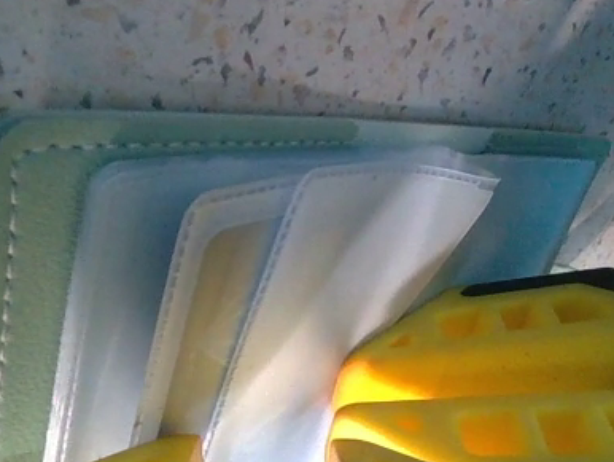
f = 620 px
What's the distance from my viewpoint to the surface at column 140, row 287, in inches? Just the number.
3.2
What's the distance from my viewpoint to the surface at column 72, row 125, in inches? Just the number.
2.7
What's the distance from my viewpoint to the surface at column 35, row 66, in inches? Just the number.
2.6
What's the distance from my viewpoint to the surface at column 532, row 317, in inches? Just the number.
5.4
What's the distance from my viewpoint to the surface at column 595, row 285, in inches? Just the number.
5.6
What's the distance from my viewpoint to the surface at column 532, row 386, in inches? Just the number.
5.1
